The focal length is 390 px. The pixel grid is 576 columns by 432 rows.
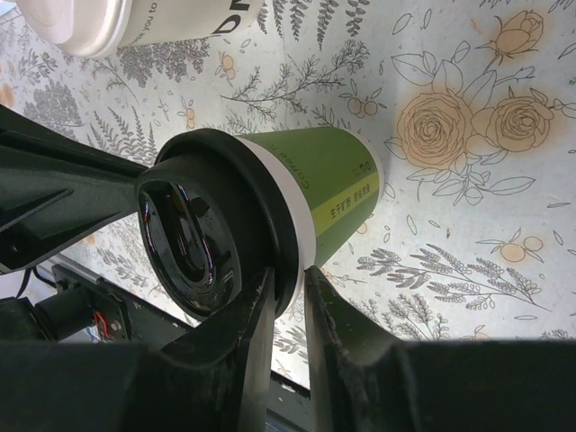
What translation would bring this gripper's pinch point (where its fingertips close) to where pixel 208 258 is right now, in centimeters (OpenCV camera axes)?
(-3.2, -0.3, 0.7)

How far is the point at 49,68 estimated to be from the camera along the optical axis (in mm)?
438

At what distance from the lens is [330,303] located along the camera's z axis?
0.102 metres

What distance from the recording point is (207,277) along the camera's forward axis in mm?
161

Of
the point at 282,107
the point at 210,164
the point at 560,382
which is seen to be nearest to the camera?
the point at 560,382

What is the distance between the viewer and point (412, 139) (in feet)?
0.714

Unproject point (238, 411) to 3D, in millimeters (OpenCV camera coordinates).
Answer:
(-9, 35, 69)

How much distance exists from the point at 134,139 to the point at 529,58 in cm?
33.2

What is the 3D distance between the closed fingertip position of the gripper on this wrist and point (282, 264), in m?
0.004

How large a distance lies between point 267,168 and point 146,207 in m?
0.058

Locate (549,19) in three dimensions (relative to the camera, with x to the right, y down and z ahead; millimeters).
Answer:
(113, -85, 166)

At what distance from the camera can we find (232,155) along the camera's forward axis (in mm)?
146

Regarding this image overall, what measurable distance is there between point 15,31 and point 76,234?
41.6cm

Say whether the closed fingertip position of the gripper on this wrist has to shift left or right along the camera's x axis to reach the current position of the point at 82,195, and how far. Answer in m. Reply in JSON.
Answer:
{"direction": "left", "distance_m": 0.094}

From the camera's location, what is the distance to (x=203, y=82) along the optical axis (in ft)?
0.988

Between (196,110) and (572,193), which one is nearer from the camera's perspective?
(572,193)

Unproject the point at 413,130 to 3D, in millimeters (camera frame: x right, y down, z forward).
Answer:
(70, -47, 216)

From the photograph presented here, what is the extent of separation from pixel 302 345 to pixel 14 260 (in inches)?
8.68

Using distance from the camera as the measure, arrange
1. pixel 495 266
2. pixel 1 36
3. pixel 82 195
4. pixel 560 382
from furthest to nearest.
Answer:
pixel 1 36 > pixel 495 266 > pixel 82 195 > pixel 560 382

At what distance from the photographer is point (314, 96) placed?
24.7 cm

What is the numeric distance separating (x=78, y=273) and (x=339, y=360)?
0.605 meters

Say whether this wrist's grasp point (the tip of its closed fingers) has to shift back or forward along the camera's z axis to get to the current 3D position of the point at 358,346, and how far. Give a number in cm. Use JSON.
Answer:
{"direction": "back", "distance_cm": 7.7}

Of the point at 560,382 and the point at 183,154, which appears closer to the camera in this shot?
the point at 560,382

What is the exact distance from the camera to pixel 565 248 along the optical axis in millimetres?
189

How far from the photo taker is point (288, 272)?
0.489ft

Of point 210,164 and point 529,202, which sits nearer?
point 210,164

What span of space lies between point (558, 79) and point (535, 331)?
131 millimetres
